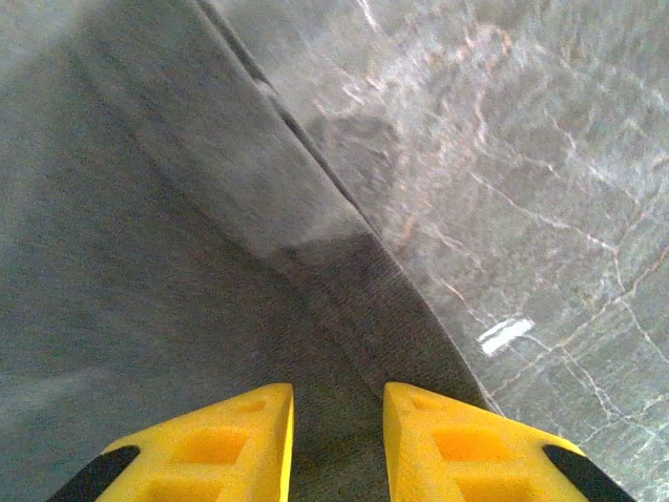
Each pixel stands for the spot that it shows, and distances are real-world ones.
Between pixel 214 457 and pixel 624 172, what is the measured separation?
111 mm

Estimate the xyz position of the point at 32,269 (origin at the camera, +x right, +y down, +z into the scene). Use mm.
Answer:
(-73, 4, 99)

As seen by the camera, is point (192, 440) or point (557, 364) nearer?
point (192, 440)

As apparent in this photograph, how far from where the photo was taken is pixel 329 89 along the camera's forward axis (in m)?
0.10

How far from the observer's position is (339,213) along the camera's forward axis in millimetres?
93

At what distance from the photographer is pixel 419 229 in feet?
0.33

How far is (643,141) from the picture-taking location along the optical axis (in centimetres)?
9.8

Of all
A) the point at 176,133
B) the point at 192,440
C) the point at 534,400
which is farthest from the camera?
the point at 534,400

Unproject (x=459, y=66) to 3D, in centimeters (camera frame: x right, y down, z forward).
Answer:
(2.9, -4.3, 9.4)

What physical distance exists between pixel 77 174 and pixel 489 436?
10.3 cm

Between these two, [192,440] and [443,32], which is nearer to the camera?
[192,440]

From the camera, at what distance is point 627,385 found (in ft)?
0.36

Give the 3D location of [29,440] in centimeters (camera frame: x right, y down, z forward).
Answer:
(-7.9, 4.9, 10.7)

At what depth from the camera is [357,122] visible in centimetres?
9.6

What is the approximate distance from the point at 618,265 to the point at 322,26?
0.09m

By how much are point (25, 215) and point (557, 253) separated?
13.0cm

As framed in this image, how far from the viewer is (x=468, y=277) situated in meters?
0.10

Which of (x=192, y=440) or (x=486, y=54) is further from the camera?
(x=486, y=54)

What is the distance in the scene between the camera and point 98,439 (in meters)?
0.11

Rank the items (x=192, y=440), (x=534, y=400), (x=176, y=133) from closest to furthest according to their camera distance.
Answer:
(x=192, y=440) < (x=176, y=133) < (x=534, y=400)

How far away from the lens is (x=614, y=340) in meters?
0.11

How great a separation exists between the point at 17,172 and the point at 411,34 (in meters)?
0.10

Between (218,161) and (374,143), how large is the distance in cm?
3.6
